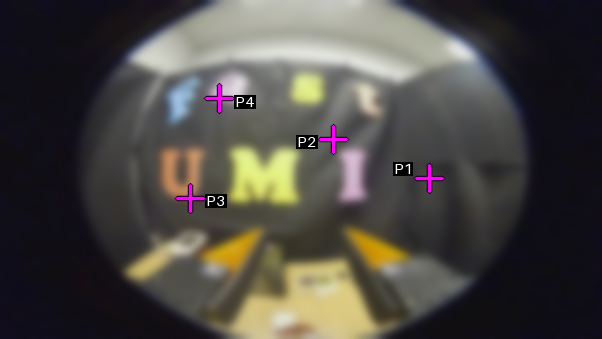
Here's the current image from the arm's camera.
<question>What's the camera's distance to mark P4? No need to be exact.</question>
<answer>Mark P4 sits 678 mm from the camera.</answer>
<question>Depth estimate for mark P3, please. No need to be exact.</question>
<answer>Along the camera's viewing axis, mark P3 is 628 mm out.</answer>
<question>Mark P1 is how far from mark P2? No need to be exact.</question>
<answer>Measured in 3D, the distance from mark P2 to mark P1 is 620 mm.</answer>
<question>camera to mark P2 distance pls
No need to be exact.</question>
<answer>The estimated depth of mark P2 from the camera is 771 mm.</answer>
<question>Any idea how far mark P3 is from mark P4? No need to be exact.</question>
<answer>In the real scene, mark P3 and mark P4 are separated by 673 mm, point to point.</answer>
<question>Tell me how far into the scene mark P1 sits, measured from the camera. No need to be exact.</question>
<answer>Looking through the camera, mark P1 is about 643 mm away.</answer>
